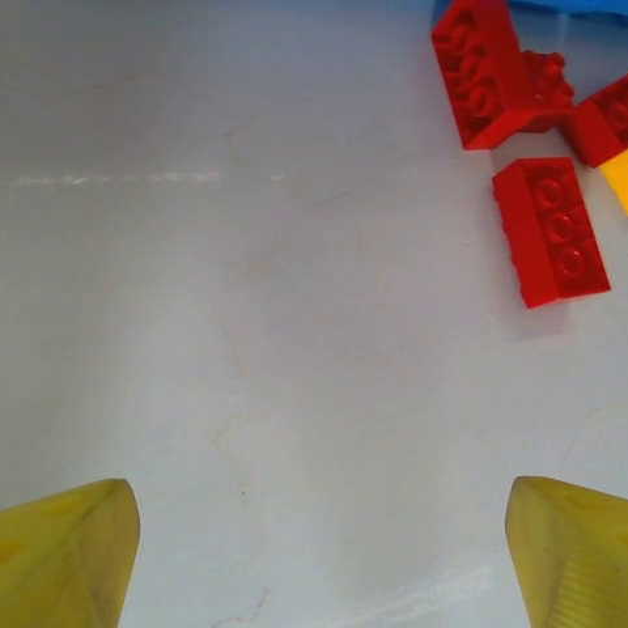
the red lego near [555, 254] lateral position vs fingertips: right: 10.1 cm
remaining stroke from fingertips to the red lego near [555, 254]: 13.9 cm
